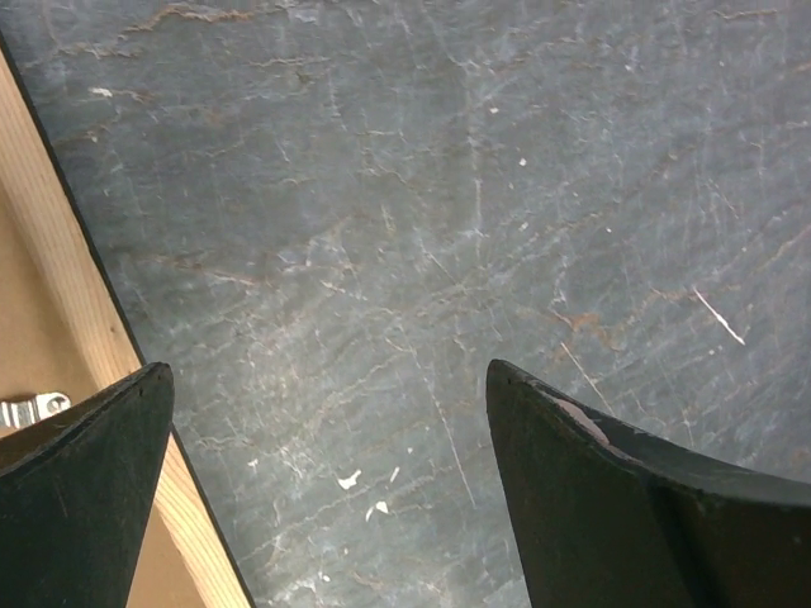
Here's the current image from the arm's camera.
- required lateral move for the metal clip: left
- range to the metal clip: 6.6 inches
